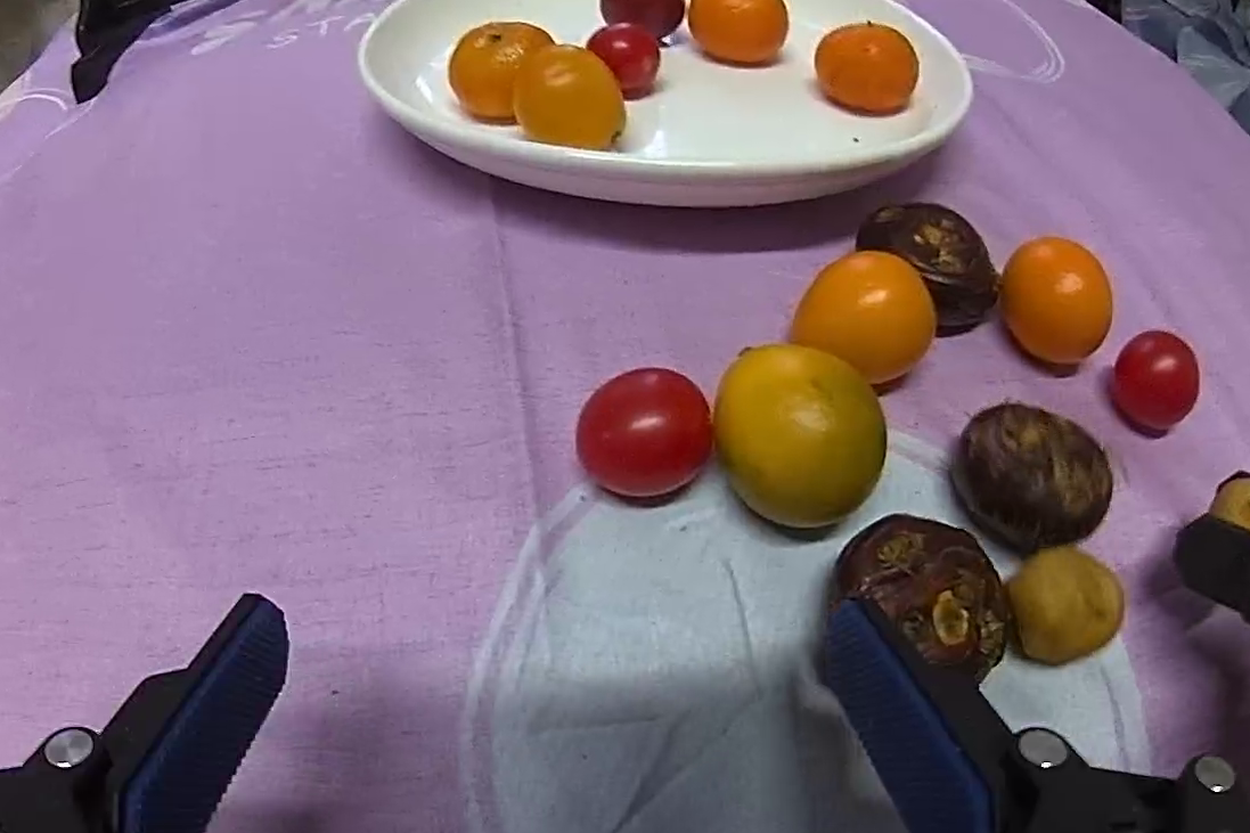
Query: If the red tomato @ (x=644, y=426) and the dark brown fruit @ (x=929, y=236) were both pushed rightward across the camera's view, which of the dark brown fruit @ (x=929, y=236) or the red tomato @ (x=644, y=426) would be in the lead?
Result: the dark brown fruit
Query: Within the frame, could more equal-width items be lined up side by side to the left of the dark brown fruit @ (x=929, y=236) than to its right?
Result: yes
